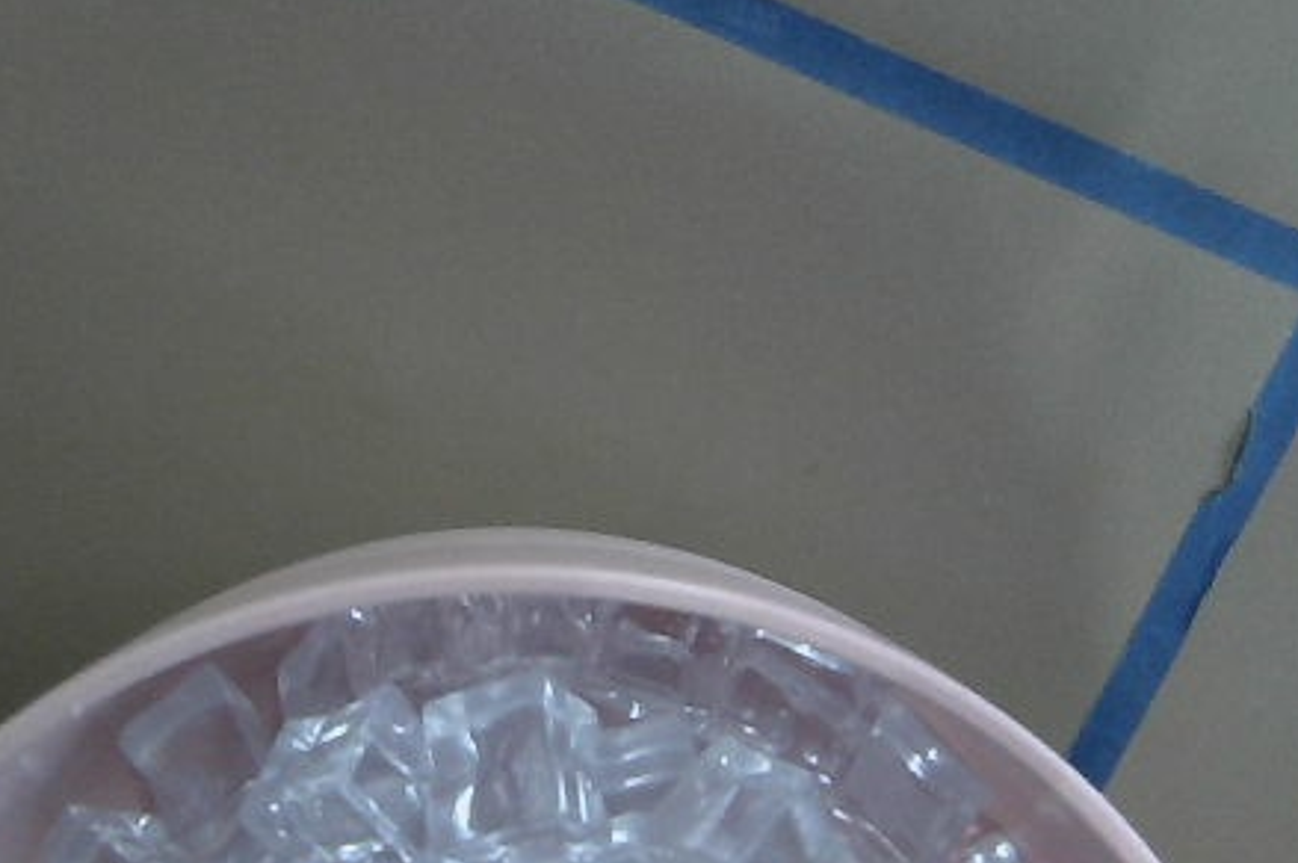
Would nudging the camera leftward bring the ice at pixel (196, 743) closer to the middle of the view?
yes
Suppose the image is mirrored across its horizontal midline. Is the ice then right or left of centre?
left
